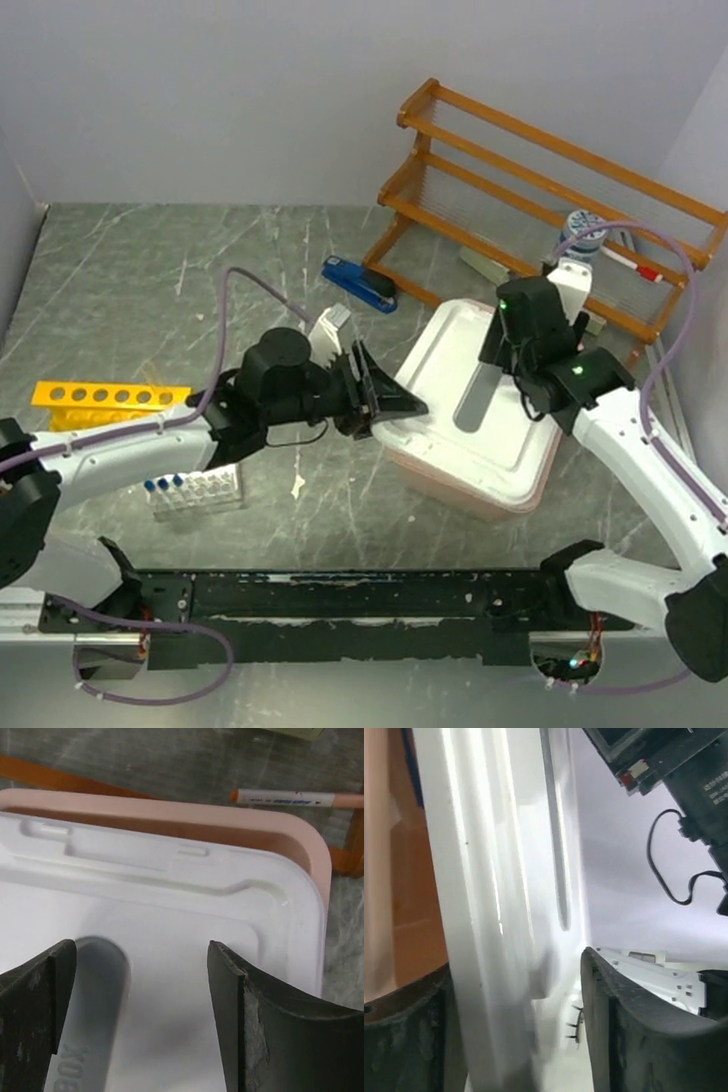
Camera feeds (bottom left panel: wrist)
1. The white lid at (167, 902) sits on which side of the fingers, left or right?
right
2. How far do the fingertips need to slide left or right to match up with the pink bin at (152, 810)? Give it in cm. Count right as positive.
0.5
3. What advance is still needed to bring the fingertips level with the white lid at (167, 902)? Give it in cm.
2.5
